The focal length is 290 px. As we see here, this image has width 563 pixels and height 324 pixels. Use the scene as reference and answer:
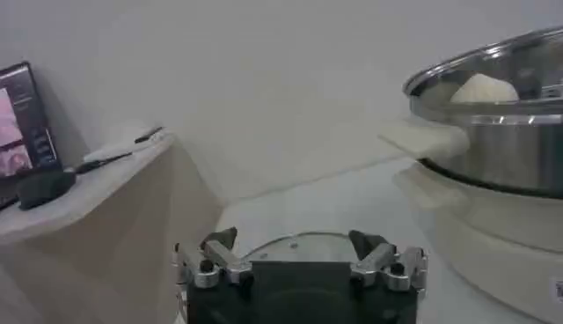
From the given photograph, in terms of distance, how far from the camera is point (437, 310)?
31.4cm

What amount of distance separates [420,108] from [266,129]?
0.407 meters

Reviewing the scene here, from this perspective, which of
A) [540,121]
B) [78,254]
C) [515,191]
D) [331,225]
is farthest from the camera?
[78,254]

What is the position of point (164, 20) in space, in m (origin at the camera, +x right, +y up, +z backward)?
(-0.237, 0.293, -0.583)

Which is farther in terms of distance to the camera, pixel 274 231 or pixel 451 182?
pixel 274 231

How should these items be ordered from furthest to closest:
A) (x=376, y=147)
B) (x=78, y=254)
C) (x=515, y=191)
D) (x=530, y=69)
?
(x=78, y=254) > (x=376, y=147) > (x=530, y=69) > (x=515, y=191)

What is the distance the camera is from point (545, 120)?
192 mm

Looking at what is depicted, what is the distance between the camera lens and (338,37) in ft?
1.893

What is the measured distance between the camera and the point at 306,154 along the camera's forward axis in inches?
26.11

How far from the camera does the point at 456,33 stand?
0.562 meters

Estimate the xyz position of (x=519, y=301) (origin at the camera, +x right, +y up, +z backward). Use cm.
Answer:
(22.2, -12.7, -27.1)

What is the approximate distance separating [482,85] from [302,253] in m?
0.333

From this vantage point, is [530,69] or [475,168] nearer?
[475,168]

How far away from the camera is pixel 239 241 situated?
1.800 ft

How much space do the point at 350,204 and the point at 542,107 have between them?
373mm

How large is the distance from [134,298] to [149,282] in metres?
0.084

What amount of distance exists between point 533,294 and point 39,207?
61.1 cm

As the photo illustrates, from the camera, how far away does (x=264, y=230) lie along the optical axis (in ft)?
1.828

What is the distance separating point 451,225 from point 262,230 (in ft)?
1.111

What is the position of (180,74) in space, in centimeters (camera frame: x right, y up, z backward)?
(-21.6, 19.5, -61.7)

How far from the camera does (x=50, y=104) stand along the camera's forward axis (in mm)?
648

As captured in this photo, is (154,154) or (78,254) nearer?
(154,154)

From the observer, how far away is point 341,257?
16.42 inches
